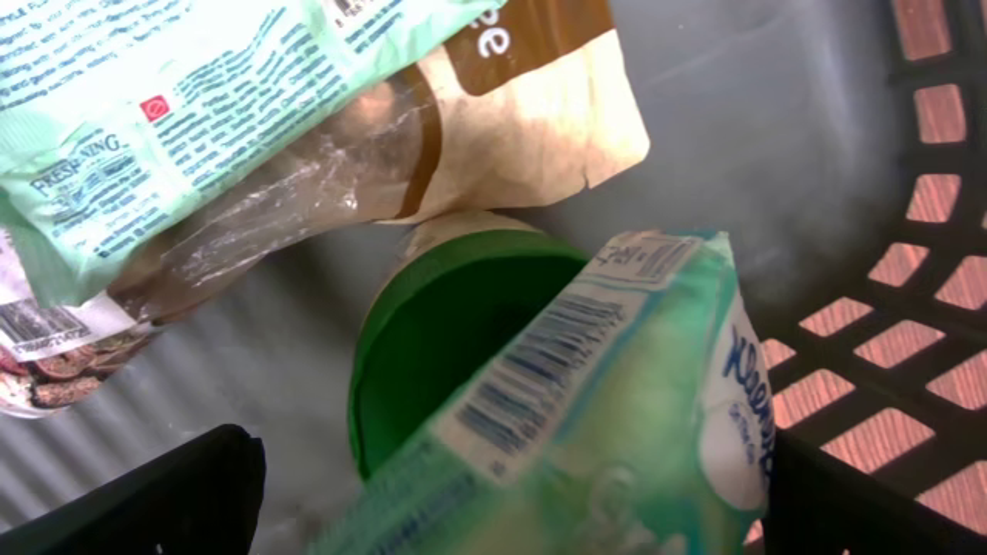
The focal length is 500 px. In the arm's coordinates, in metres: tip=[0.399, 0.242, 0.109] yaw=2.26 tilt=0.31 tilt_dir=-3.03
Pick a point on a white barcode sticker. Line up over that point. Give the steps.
White barcode sticker: at (42, 332)
Spot straight below the gripper: (450, 326)
Error right in the image ≈ -0.110 m
Error up in the image ≈ 0.011 m
Image right, in the arm's axes = (cos(yaw), sin(yaw)) = (cos(2.26), sin(2.26)) = (-0.636, 0.772)
Image up, in the arm's axes = (-sin(yaw), cos(yaw)) = (-0.772, -0.636)
Move = error right · image right + error up · image up = -0.110 · (-0.636, 0.772) + 0.011 · (-0.772, -0.636) = (0.061, -0.092) m
New position = tip + move = (0.399, 0.242) + (0.061, -0.092) = (0.460, 0.150) m
Length of the move = √(0.061² + (-0.092)²) = 0.110 m
Lined up before the move (within 0.02 m)? 0.110 ≥ 0.02, so no
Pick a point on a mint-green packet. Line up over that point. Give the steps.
Mint-green packet: at (162, 91)
Spot straight below the gripper: (450, 326)
Error right in the image ≈ -0.067 m
Error up in the image ≈ 0.070 m
Image right, in the arm's axes = (cos(yaw), sin(yaw)) = (cos(2.26), sin(2.26)) = (-0.636, 0.772)
Image up, in the arm's axes = (-sin(yaw), cos(yaw)) = (-0.772, -0.636)
Move = error right · image right + error up · image up = -0.067 · (-0.636, 0.772) + 0.070 · (-0.772, -0.636) = (-0.011, -0.096) m
New position = tip + move = (0.399, 0.242) + (-0.011, -0.096) = (0.388, 0.146) m
Length of the move = √((-0.011)² + (-0.096)²) = 0.097 m
Lined up before the move (within 0.02 m)? 0.097 ≥ 0.02, so no
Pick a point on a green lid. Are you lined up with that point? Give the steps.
Green lid: at (457, 302)
Spot straight below the gripper: (450, 326)
Error right in the image ≈ -0.006 m
Error up in the image ≈ 0.029 m
Image right, in the arm's axes = (cos(yaw), sin(yaw)) = (cos(2.26), sin(2.26)) = (-0.636, 0.772)
Image up, in the arm's axes = (-sin(yaw), cos(yaw)) = (-0.772, -0.636)
Move = error right · image right + error up · image up = -0.006 · (-0.636, 0.772) + 0.029 · (-0.772, -0.636) = (-0.019, -0.023) m
New position = tip + move = (0.399, 0.242) + (-0.019, -0.023) = (0.380, 0.219) m
Length of the move = √((-0.019)² + (-0.023)²) = 0.030 m
Lined up (within 0.02 m)? 0.030 ≥ 0.02, so no
